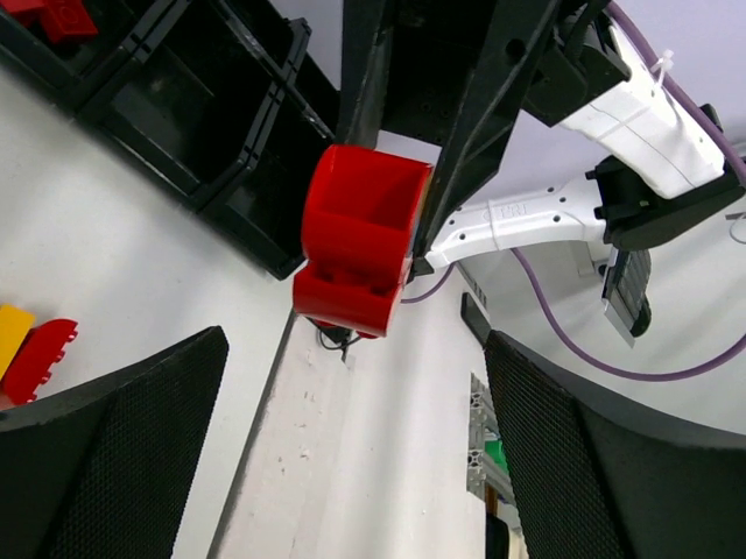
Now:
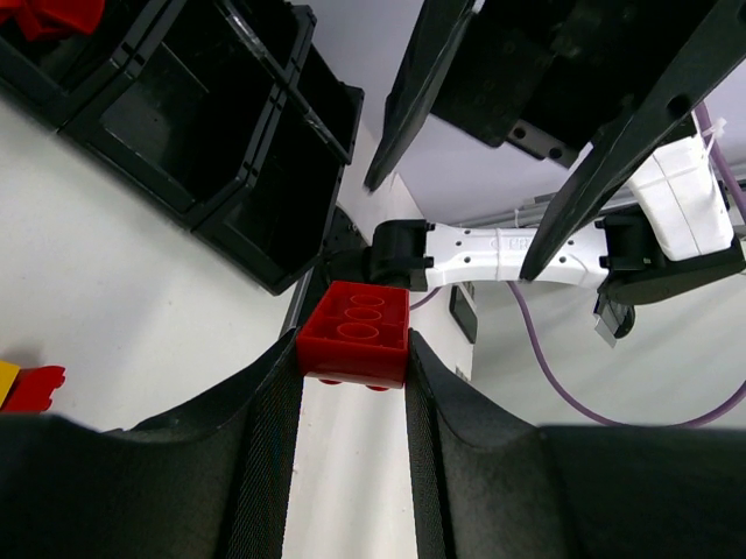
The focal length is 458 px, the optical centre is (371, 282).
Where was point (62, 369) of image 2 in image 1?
[74, 324]
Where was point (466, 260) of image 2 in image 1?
[462, 237]
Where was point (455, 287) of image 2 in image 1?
[464, 292]
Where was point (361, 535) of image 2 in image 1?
[379, 532]
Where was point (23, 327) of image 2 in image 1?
[41, 289]
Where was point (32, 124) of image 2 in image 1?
[52, 112]
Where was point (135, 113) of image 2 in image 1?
[146, 109]
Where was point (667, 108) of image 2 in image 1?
moved
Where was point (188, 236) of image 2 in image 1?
[195, 222]
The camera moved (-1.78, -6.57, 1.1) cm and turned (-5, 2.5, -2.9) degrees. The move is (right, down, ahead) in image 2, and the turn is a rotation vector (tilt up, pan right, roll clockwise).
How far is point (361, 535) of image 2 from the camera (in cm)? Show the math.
In image 1: (379, 532)
Lens distortion: small
Without the rotation = (379, 532) rotated by (5, -2.5, 2.9) degrees = (348, 482)
Disparity in y = 482 - 535 = -53 px
Pixels from centre = 482 - 282 = 200 px
Depth = (focal length * move down - pixels from centre * move ahead) / disparity = (458 * (-6.57) - 200 * 1.1) / (-53) = (-3009.06 - 220) / (-53) = -3229.06 / (-53) = 60.9 cm
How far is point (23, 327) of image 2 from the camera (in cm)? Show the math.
In image 1: (41, 289)
Lens distortion: small
Without the rotation = (41, 289) rotated by (5, -2.5, 2.9) degrees = (9, 231)
Disparity in y = 231 - 327 = -96 px
Pixels from centre = 231 - 282 = -51 px
Depth = (focal length * move down - pixels from centre * move ahead) / disparity = (458 * (-6.57) - (-51) * 1.1) / (-96) = (-3009.06 - (-56.1)) / (-96) = -2952.96 / (-96) = 30.8 cm
